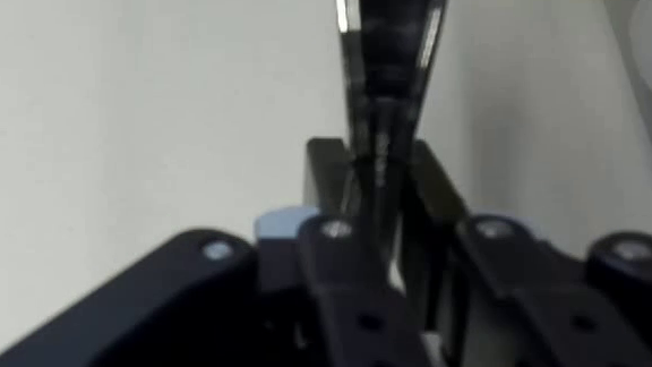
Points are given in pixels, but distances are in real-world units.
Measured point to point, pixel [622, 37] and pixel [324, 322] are 0.25 m apart.
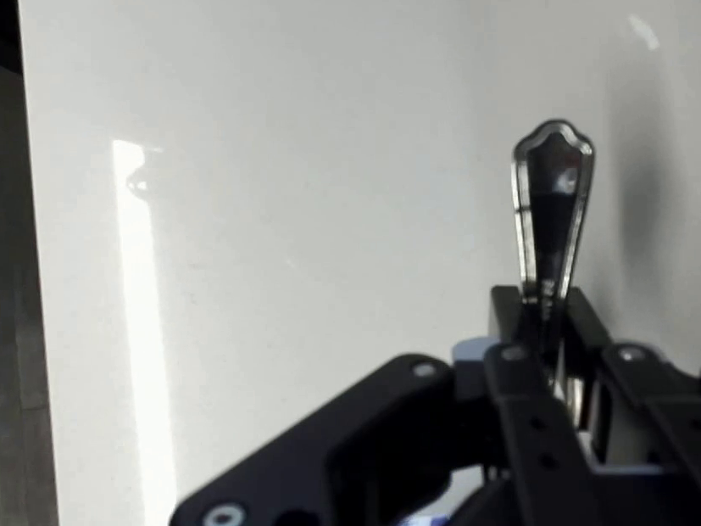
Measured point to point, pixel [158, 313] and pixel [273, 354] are 0.04 m apart.
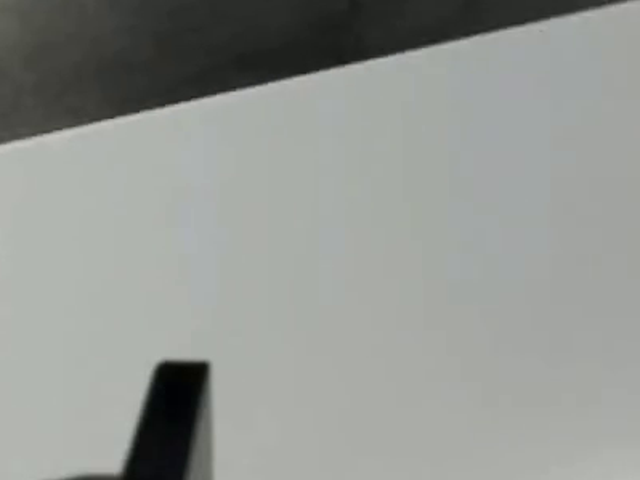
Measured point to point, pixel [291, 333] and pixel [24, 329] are 0.09 m apart.
